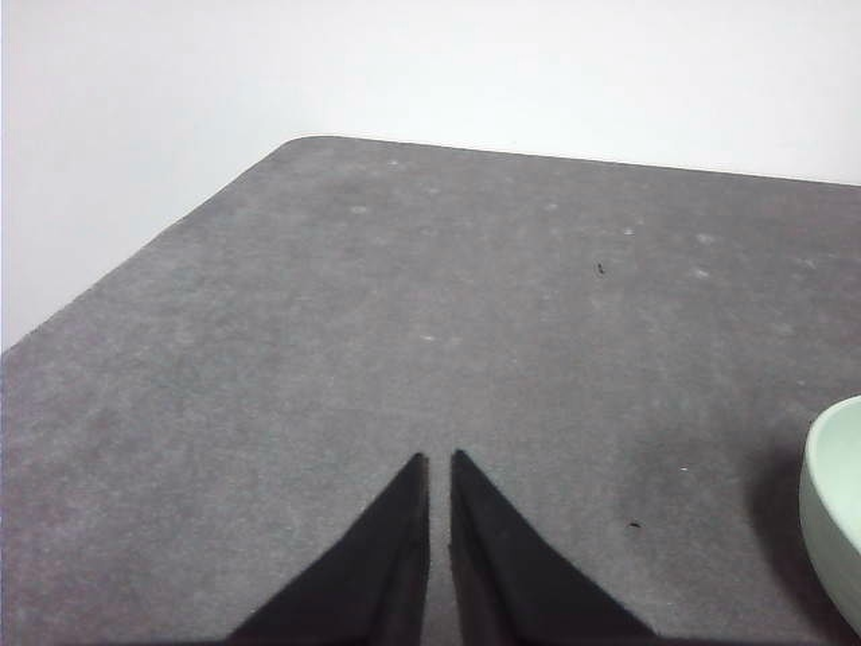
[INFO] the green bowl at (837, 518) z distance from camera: 20.0cm.
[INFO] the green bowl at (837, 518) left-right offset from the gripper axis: Right 12.9cm.
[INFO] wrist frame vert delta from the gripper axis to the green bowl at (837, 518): Down 5.9cm.
